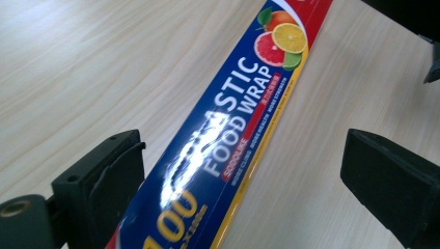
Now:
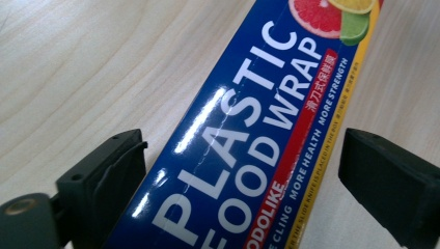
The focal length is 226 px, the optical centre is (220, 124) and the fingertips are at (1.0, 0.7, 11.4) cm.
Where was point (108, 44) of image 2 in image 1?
[142, 69]
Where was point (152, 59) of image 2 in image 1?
[171, 79]
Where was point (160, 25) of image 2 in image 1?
[176, 57]
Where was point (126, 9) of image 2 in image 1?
[154, 47]
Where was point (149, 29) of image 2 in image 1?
[169, 60]
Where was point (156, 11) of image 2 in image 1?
[174, 48]
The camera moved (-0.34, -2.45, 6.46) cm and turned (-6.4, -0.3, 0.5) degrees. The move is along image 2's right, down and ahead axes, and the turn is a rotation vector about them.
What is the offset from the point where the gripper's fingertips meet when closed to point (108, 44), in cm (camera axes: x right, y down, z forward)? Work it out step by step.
Match in image 1: (142, 69)
Lens distortion: small
Corrected for the turn = (142, 69) rotated by (6.4, 0.3, -0.5) degrees = (140, 42)
Shift in x = 140 - 108 = 32 px
Pixels from centre = 140 - 220 = -80 px
Depth = (focal length * move right - pixels from centre * move ahead) / shift = (226 * (-0.34) - (-80) * 6.46) / 32 = (-76.84 - (-516.8)) / 32 = 439.96 / 32 = 13.7 cm
Right of the camera = (x - centre x) * depth / focal length = (108 - 220) * 13.7 / 226 = -6.8 cm
Down from the camera = (y - centre y) * depth / focal length = (44 - 124) * 13.7 / 226 = -4.8 cm
Offset = (right, down, depth) - fingertips = (-6.8, -4.8, 13.7) - (1.0, 0.7, 11.4) = (-7.8, -5.5, 2.3) cm
Between the fingers? no
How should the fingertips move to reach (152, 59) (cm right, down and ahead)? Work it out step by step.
Match in image 1: (171, 79)
Lens distortion: small
Corrected for the turn = (171, 79) rotated by (6.4, 0.3, -0.5) degrees = (170, 53)
Shift in x = 170 - 152 = 18 px
Pixels from centre = 170 - 220 = -50 px
Depth = (focal length * move right - pixels from centre * move ahead) / shift = (226 * (-0.34) - (-50) * 6.46) / 18 = (-76.84 - (-323)) / 18 = 246.16 / 18 = 13.7 cm
Right of the camera = (x - centre x) * depth / focal length = (152 - 220) * 13.7 / 226 = -4.1 cm
Down from the camera = (y - centre y) * depth / focal length = (59 - 124) * 13.7 / 226 = -3.9 cm
Offset = (right, down, depth) - fingertips = (-4.1, -3.9, 13.7) - (1.0, 0.7, 11.4) = (-5.1, -4.6, 2.3) cm
Between the fingers? no
